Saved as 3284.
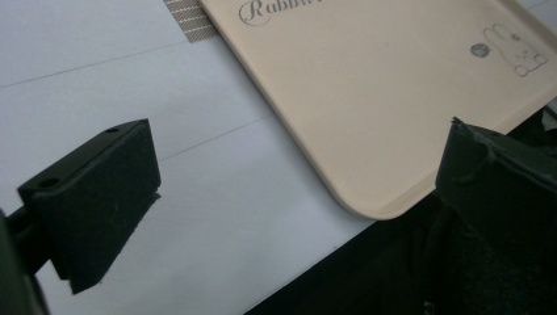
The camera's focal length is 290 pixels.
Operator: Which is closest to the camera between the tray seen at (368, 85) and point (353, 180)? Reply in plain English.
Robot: Comparing the tray seen at (368, 85) with point (353, 180), the nearer to the camera is point (353, 180).
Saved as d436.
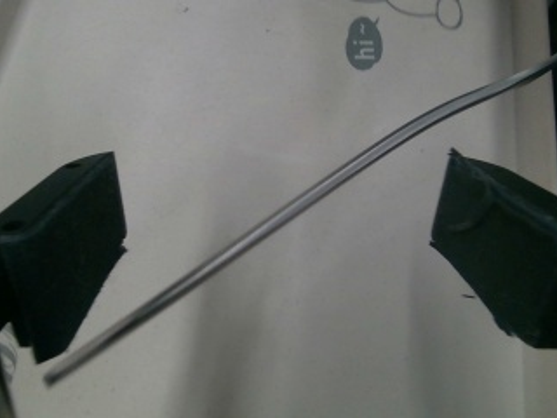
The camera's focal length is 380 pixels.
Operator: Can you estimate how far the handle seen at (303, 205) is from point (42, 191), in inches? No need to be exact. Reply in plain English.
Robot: Going straight from point (42, 191) to the handle seen at (303, 205) covers 4 in.
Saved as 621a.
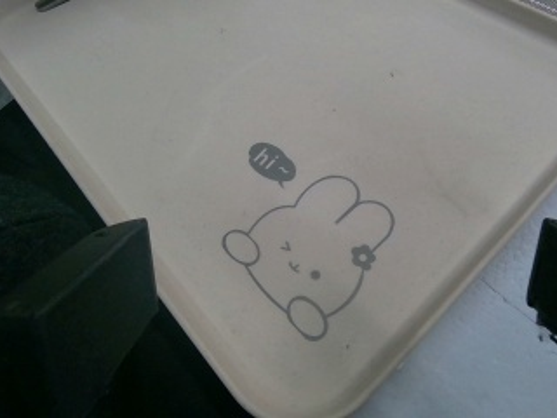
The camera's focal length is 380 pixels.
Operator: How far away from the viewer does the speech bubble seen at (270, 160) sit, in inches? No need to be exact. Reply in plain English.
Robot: The image puts the speech bubble seen at (270, 160) at a depth of 8 in.
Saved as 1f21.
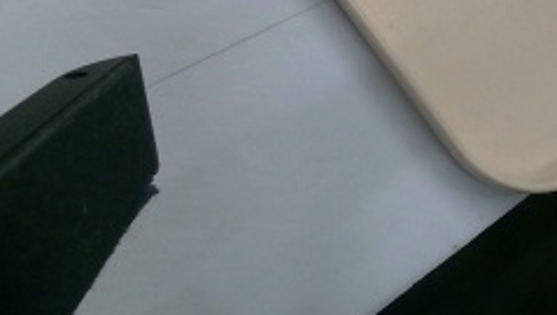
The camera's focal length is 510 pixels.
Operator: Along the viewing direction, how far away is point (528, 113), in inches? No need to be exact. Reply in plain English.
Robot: From the viewpoint of this photo, point (528, 113) is 7 in away.
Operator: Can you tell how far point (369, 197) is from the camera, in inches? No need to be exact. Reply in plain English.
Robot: The camera is separated from point (369, 197) by 7 in.
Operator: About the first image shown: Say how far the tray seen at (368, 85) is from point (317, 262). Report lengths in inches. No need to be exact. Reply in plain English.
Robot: A string stretched from the tray seen at (368, 85) to point (317, 262) would measure 6 in.
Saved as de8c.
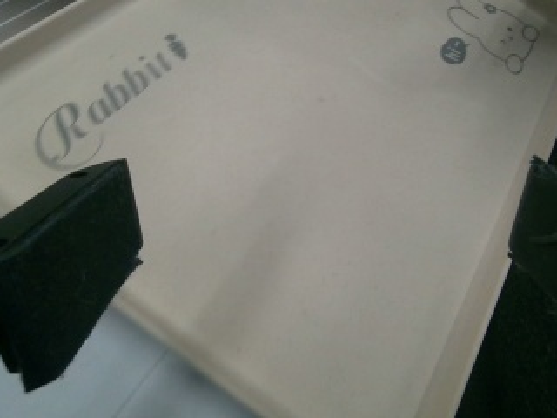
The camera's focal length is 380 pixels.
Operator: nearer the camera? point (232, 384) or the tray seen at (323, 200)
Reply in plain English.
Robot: Of point (232, 384) and the tray seen at (323, 200), the one in front from the camera's view is point (232, 384).
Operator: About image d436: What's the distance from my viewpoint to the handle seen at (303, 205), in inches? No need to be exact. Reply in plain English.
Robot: The distance from the camera to the handle seen at (303, 205) is 7 in.
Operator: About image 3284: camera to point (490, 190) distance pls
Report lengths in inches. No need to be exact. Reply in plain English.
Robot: Point (490, 190) appears at a camera distance of 3 in.
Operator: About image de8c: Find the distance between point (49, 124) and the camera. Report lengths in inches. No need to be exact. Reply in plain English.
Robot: Point (49, 124) appears at a camera distance of 7 in.
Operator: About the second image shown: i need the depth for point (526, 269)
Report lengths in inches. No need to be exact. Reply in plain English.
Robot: Along the camera's viewing axis, point (526, 269) is 3 in out.
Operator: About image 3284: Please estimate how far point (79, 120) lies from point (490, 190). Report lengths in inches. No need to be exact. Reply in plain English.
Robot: Taking depth into account, point (79, 120) and point (490, 190) are 9 in apart.
